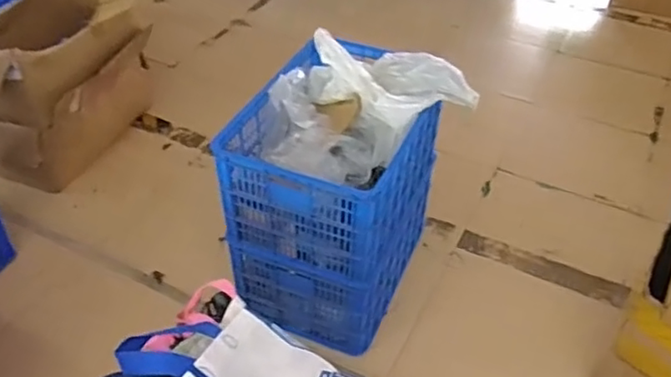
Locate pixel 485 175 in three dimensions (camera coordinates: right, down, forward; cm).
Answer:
(53.4, -4.6, 218.1)

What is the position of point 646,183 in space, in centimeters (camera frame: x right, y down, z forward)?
(104.9, -1.8, 206.5)

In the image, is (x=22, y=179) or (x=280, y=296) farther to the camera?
(x=22, y=179)

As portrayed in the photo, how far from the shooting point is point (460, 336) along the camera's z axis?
1663 millimetres

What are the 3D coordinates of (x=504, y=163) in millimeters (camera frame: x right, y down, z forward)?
(623, -91, 2255)

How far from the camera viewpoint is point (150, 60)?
106.03 inches

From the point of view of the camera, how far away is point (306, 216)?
1.374 metres

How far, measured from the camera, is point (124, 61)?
211.1 cm

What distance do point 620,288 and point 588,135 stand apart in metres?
0.867

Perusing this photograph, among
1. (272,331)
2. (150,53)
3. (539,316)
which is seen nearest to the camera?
(272,331)

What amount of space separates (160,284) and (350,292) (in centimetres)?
61.7

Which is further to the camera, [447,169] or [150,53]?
[150,53]

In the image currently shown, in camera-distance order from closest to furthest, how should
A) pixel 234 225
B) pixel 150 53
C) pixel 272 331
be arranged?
pixel 272 331 → pixel 234 225 → pixel 150 53

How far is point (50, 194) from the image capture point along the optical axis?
209.3 centimetres

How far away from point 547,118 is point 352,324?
1483mm

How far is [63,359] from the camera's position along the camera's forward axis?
66.04 inches

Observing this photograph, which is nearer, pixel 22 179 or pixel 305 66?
pixel 305 66

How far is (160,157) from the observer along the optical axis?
223.6cm

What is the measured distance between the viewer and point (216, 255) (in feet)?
6.868

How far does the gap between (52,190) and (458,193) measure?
139.5cm

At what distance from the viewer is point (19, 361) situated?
165.3cm

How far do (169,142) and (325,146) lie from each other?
103.3 cm

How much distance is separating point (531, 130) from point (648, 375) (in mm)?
1283
